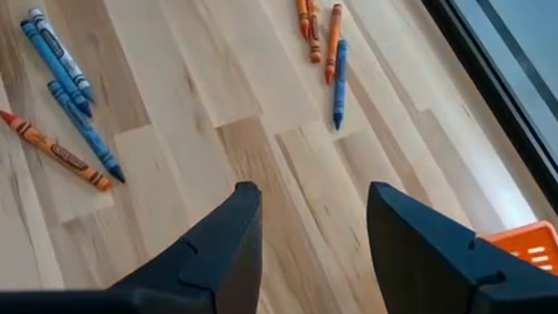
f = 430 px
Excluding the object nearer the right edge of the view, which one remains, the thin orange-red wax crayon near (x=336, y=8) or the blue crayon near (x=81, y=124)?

The blue crayon

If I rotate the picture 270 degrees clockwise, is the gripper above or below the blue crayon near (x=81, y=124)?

Above

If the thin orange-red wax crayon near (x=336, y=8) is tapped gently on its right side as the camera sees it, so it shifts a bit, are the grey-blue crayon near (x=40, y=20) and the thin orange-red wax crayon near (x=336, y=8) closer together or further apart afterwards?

Closer together

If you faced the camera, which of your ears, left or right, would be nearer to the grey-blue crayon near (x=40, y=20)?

Right

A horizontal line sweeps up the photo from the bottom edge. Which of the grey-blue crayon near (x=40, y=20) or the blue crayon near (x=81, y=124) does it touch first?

The blue crayon

